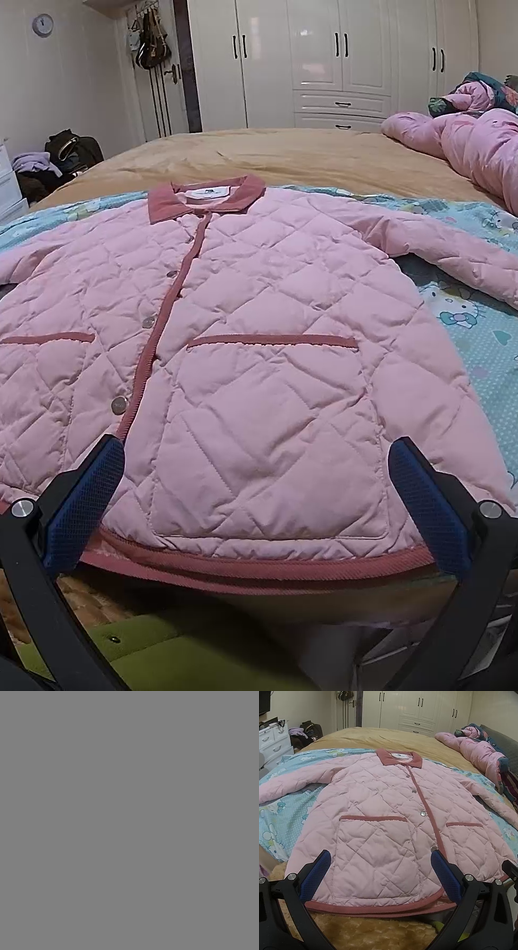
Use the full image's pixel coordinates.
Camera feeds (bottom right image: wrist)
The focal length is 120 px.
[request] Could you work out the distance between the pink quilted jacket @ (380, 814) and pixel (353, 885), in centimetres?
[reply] 15.9 centimetres.
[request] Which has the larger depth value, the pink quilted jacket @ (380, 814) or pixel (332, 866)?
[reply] The pink quilted jacket @ (380, 814).
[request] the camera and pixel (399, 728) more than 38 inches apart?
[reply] Yes.
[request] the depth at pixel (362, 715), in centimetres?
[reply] 187.9 centimetres.
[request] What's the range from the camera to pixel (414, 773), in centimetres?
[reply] 46.7 centimetres.
